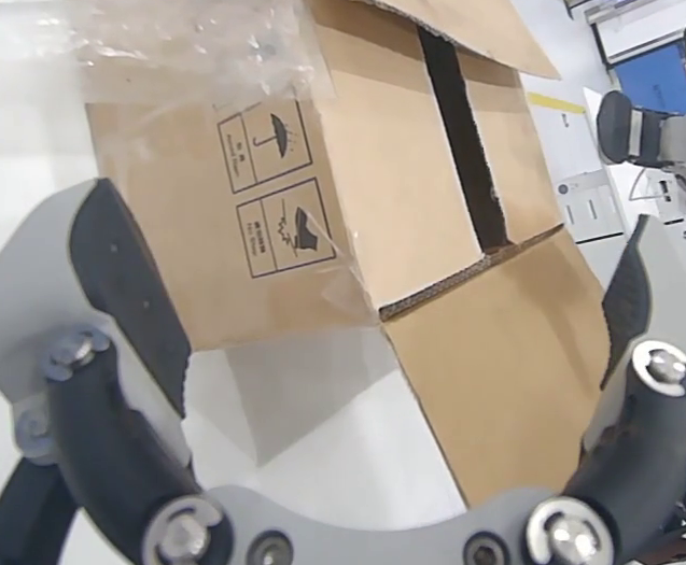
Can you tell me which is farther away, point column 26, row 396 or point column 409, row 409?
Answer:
point column 409, row 409
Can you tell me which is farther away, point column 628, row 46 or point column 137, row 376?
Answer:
point column 628, row 46
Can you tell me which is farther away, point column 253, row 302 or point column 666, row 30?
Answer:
point column 666, row 30
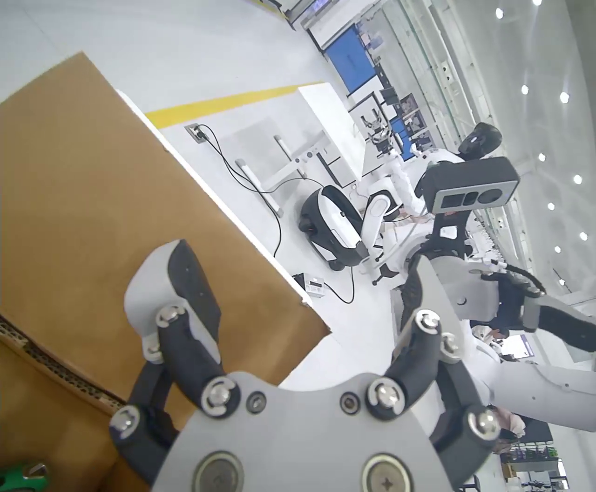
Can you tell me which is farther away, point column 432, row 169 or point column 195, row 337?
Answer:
point column 432, row 169
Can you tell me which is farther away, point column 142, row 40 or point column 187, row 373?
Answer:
point column 142, row 40
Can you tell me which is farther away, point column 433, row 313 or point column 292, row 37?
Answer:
point column 292, row 37
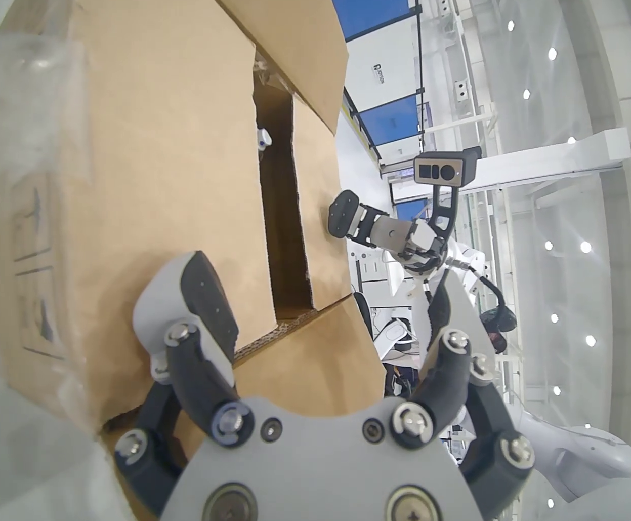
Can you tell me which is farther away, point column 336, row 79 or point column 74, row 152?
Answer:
point column 336, row 79
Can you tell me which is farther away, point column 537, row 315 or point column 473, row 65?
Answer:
point column 537, row 315
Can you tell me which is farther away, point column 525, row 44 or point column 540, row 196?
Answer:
point column 540, row 196
